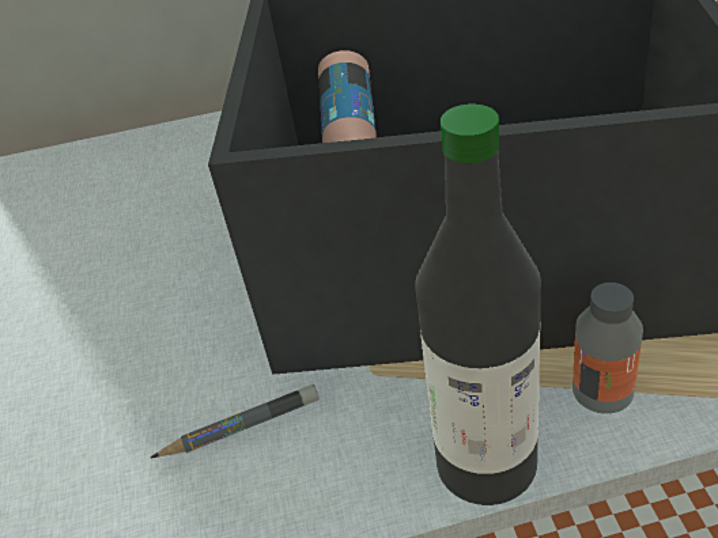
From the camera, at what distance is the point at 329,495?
60.9cm

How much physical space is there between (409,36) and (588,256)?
12.46 inches

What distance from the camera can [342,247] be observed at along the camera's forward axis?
1.995ft

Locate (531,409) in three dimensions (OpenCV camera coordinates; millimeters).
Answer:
(114, 93, 532)

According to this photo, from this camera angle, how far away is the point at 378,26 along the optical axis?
793 mm

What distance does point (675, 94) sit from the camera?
0.74 meters

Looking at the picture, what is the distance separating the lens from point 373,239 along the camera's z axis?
60.2 cm

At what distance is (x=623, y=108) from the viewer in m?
0.85

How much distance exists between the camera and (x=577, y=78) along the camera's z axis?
2.716ft

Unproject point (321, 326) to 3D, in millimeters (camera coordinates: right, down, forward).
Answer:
(-30, 47, 665)

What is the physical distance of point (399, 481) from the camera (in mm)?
609

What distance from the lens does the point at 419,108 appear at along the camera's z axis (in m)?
0.85

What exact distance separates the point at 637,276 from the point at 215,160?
33.4 centimetres

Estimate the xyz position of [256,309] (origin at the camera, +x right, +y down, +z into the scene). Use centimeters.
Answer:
(-8.1, 3.2, 65.1)

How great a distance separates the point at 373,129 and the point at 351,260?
0.16 meters

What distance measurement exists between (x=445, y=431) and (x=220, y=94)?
0.70 metres
